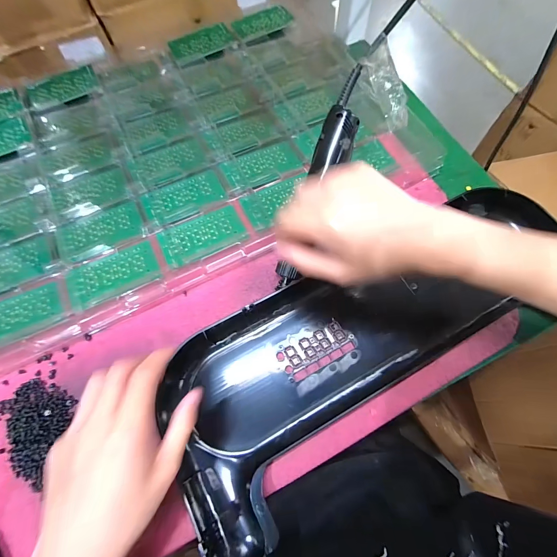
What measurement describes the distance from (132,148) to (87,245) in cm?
16.2

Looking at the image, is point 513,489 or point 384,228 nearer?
point 384,228

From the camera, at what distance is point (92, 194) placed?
42.5 cm

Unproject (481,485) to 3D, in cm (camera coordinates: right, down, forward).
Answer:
(53.7, 54.7, 75.1)

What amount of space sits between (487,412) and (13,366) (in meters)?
0.71

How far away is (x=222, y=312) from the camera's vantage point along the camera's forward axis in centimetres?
36.4

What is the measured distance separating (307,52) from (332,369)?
519 mm

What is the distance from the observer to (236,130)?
0.46 metres

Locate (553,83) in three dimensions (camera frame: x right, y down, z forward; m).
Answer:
(0.682, -0.480, 0.719)

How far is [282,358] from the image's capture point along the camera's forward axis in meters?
0.33

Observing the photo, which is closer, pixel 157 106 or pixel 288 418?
pixel 288 418

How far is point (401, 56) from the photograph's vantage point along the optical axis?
5.694ft

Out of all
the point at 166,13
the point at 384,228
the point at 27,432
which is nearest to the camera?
the point at 384,228

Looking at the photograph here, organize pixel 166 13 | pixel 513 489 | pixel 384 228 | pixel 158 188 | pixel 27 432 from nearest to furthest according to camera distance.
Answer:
pixel 384 228 → pixel 27 432 → pixel 158 188 → pixel 513 489 → pixel 166 13

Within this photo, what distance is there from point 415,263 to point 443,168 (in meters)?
0.29

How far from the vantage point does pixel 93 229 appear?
1.316 feet

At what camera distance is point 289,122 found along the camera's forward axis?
18.05 inches

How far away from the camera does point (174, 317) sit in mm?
361

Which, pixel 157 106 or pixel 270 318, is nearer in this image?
pixel 270 318

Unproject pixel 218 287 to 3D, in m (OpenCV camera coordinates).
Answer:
(-0.074, 0.012, 0.374)

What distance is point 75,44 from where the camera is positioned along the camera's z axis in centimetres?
81.3

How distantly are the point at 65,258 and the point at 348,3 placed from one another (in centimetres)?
58.0

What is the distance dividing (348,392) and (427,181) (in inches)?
12.16
